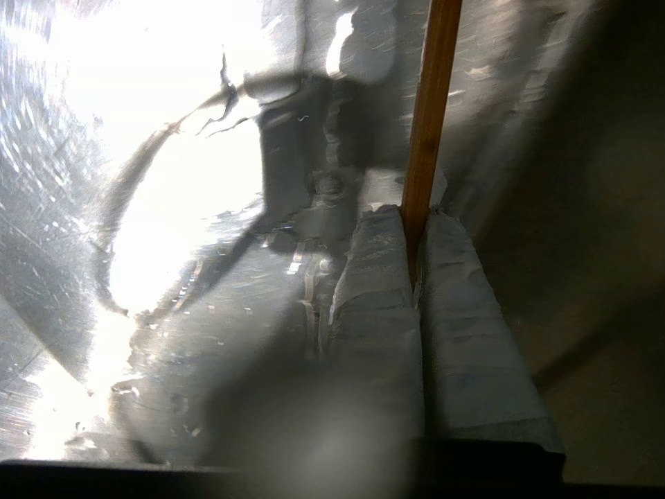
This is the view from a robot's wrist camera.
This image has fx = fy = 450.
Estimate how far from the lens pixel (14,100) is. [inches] 6.0 in
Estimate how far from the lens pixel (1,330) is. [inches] 7.4 in
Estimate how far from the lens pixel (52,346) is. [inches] 7.7 in
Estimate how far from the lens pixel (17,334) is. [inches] 7.5 in
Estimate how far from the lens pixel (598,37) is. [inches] 5.4 in
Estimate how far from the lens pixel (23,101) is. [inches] 6.0 in
